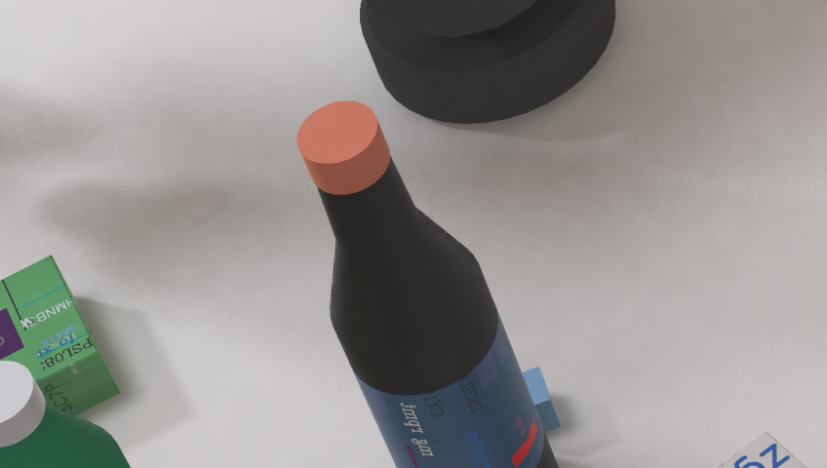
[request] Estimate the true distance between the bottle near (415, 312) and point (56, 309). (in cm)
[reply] 27 cm.
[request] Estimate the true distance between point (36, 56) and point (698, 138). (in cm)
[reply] 35 cm.
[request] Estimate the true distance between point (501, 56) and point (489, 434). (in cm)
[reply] 25 cm.
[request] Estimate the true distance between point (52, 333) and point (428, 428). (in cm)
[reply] 24 cm.
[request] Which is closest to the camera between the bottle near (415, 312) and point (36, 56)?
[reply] The bottle near (415, 312).
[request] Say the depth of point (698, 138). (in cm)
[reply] 143 cm.
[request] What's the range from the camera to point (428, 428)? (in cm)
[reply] 124 cm.
